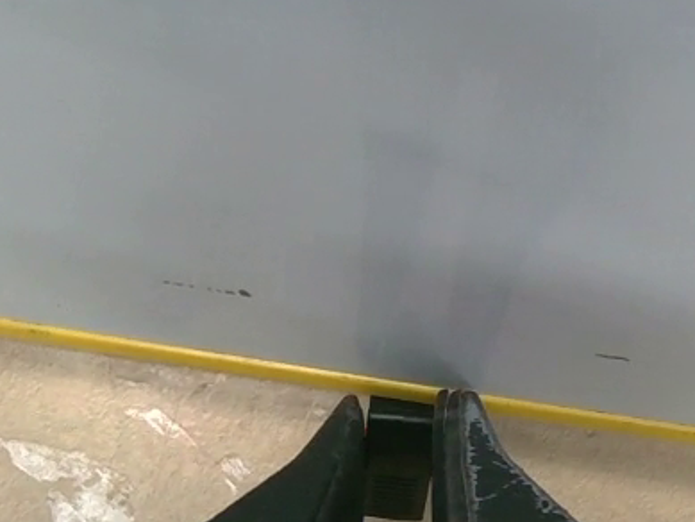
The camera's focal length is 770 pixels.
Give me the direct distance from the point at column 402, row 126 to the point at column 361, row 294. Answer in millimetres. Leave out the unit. 38
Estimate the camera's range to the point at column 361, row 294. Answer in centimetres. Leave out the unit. 16.3
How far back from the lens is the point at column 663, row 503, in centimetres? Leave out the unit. 16.5
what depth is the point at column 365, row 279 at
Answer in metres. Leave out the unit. 0.162
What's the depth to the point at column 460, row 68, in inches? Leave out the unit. 5.4
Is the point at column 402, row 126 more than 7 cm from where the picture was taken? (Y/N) Y
